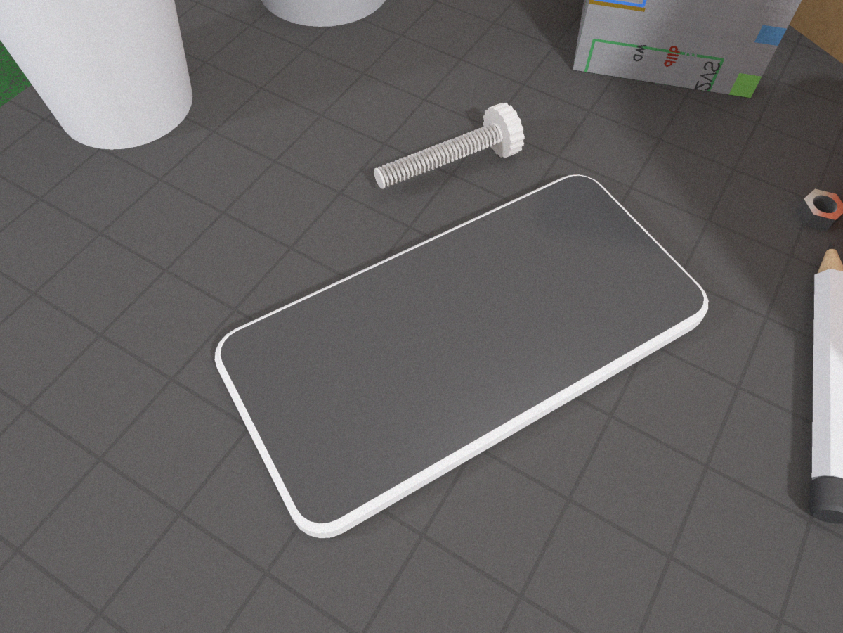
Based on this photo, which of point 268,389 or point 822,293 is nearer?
point 268,389

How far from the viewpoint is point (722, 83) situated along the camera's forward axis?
282mm

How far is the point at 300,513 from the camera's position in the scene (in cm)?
18.3

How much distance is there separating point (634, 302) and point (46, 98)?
0.707ft

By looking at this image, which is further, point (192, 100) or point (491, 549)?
point (192, 100)

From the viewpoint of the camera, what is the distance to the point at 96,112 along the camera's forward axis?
246 millimetres

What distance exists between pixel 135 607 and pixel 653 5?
10.37 inches

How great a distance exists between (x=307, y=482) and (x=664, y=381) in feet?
0.368

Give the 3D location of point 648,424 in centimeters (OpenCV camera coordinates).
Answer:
(6.8, 3.2, 20.7)

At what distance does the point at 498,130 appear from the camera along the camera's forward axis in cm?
25.4

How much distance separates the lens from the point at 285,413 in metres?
0.198

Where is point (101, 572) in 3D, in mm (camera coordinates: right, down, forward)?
(-84, 67, 182)

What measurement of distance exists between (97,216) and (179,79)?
2.37 inches

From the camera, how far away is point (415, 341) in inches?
8.31

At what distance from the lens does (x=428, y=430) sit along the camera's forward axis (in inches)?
7.70

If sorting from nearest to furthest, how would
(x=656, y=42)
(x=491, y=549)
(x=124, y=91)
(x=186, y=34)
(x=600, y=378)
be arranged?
(x=491, y=549), (x=600, y=378), (x=124, y=91), (x=656, y=42), (x=186, y=34)

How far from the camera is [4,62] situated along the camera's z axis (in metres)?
1.459
